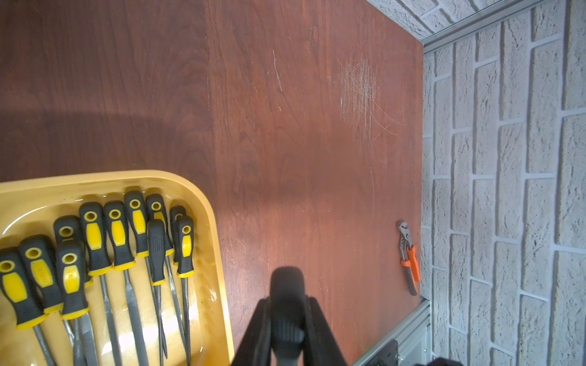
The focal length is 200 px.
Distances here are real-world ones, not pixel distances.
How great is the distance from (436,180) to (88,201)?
766 mm

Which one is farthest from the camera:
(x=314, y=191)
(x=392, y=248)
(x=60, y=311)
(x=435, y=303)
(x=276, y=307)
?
(x=435, y=303)

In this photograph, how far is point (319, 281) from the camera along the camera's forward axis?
367 mm

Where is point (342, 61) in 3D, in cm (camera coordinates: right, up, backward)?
(10.1, 22.3, -38.7)

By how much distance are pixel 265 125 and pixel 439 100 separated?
58.6 cm

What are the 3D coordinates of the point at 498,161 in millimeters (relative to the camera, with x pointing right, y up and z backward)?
(524, 62, -510)

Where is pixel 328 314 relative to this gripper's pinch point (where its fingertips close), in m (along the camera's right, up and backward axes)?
(0.074, -0.172, -0.289)

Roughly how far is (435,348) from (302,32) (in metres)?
0.902

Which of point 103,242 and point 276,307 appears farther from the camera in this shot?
point 103,242

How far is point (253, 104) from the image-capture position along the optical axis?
28.4cm

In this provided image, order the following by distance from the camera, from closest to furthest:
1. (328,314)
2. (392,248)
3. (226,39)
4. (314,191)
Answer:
(226,39) < (314,191) < (328,314) < (392,248)

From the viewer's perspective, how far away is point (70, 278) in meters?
0.166

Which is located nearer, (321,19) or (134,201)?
(134,201)

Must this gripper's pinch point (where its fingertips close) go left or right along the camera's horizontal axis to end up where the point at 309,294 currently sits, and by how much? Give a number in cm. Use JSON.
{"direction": "right", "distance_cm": 3.6}

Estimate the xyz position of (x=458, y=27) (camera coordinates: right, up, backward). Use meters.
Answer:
(0.440, 0.388, -0.530)

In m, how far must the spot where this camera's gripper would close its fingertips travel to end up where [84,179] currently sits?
0.163

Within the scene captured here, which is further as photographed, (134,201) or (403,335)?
(403,335)

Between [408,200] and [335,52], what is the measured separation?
0.400 m

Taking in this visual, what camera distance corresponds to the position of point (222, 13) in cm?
25.7

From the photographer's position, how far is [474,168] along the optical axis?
0.547 metres

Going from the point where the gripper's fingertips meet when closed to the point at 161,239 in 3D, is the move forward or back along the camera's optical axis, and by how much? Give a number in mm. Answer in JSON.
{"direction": "forward", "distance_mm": 105}

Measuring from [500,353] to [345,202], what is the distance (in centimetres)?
59.2

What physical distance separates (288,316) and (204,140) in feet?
0.728

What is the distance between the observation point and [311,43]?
34.2 cm

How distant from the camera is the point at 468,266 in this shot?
1.877ft

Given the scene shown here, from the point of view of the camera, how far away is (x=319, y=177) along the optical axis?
35.9 cm

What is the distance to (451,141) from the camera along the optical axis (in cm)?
58.4
